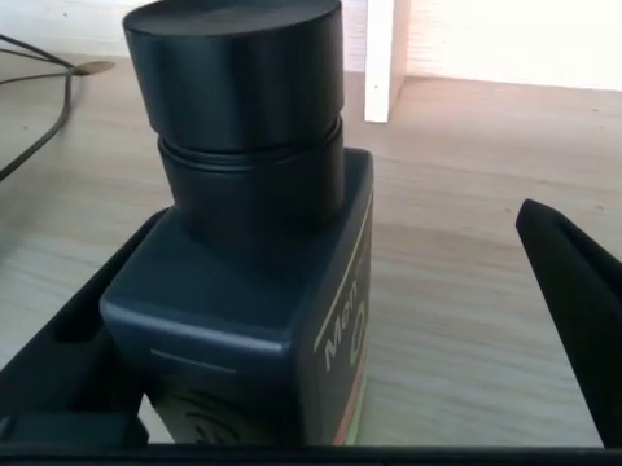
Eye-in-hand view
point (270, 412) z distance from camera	0.07 m
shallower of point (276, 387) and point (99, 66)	Point (276, 387)
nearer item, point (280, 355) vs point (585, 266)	Point (280, 355)
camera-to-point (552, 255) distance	0.10 m
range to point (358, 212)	0.08 m
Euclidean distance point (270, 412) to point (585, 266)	0.07 m
